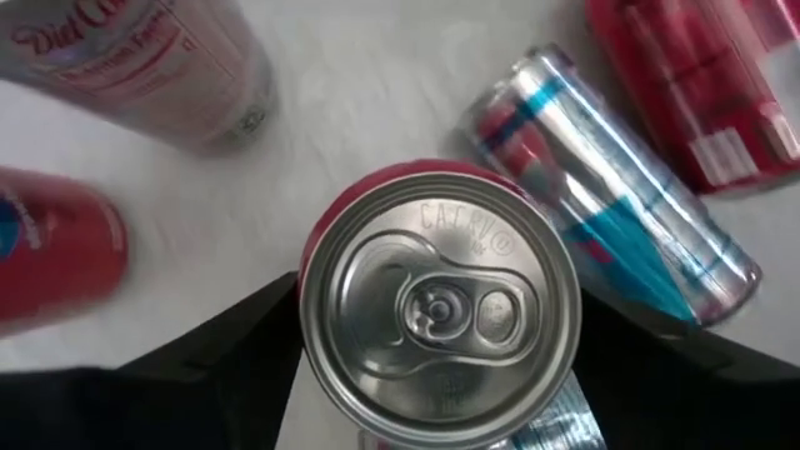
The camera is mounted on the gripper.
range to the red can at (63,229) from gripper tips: 138mm
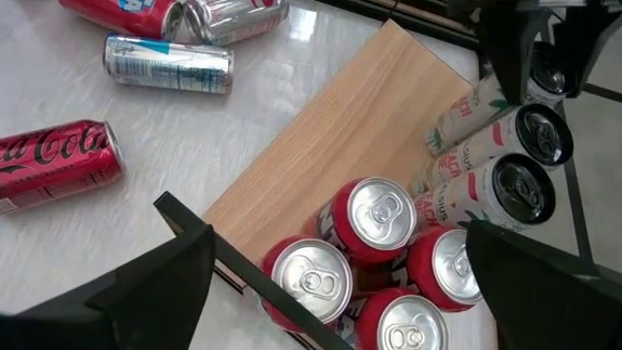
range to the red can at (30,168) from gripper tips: 308mm
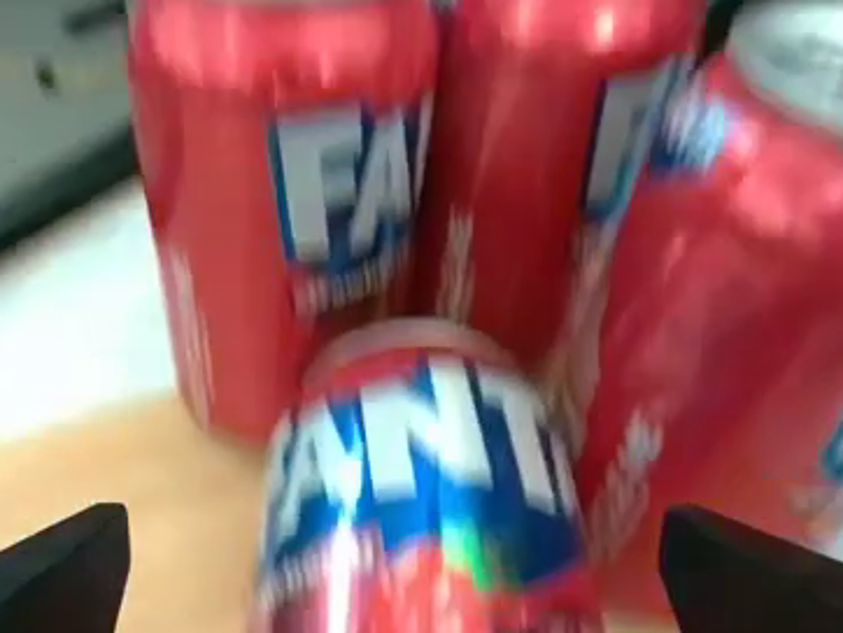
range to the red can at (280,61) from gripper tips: 85mm
